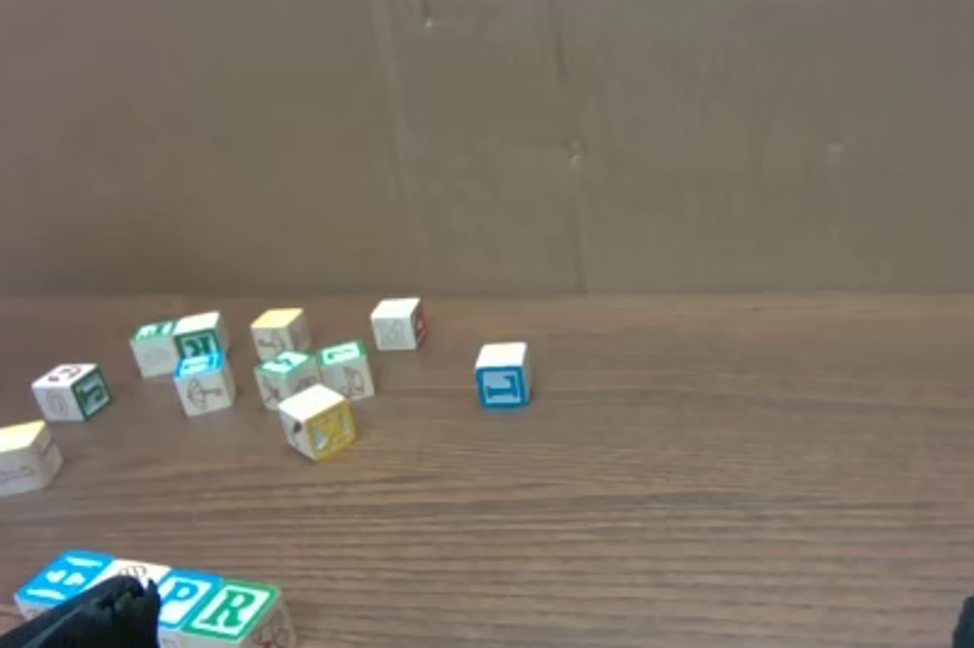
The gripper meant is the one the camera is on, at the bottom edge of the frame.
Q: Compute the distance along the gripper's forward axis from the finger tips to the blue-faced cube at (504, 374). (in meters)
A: 0.363 m
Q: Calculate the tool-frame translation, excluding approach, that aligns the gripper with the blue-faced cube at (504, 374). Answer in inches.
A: Left: 2.0 in; down: 6.1 in
